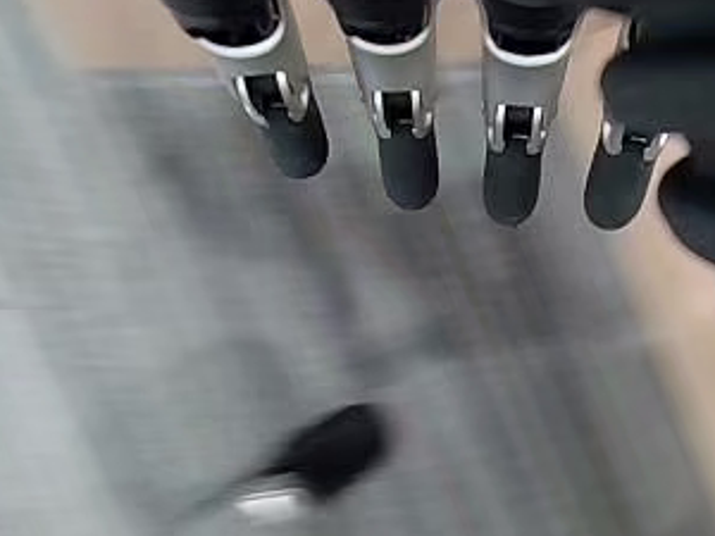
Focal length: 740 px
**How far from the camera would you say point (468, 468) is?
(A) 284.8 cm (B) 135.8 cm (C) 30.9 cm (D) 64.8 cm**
D

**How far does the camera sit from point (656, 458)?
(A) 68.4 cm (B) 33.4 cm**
A

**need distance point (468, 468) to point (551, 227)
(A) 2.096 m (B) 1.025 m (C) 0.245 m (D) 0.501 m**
C

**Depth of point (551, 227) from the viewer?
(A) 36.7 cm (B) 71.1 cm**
B

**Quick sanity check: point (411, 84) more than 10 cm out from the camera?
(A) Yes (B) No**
A

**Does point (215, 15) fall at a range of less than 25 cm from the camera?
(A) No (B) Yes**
B

